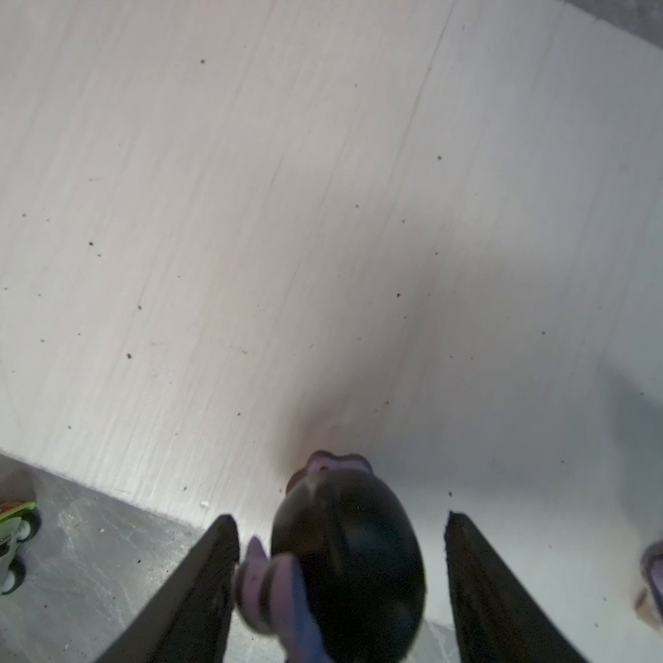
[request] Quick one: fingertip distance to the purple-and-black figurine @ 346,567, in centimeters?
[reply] 2.4 centimeters.
